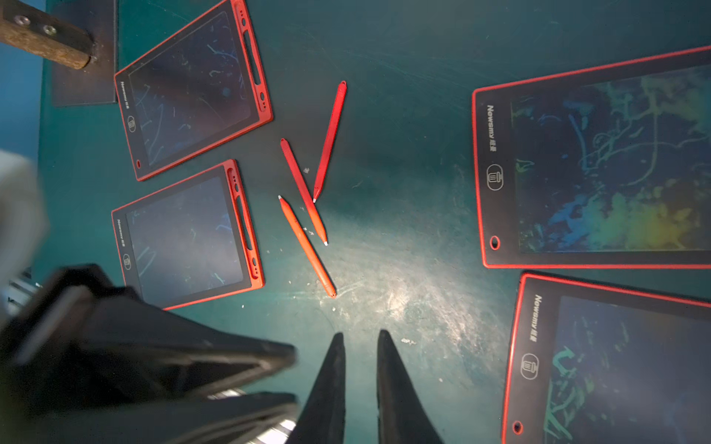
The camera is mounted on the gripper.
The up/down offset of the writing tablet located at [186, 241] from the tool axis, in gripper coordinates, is 9 centimetres down.
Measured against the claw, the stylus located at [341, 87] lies left.
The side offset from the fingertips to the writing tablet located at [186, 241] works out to 22 centimetres left.
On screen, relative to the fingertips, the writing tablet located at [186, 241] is higher.
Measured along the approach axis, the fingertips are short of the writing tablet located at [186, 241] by 20 centimetres.
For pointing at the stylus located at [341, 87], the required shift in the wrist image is up.
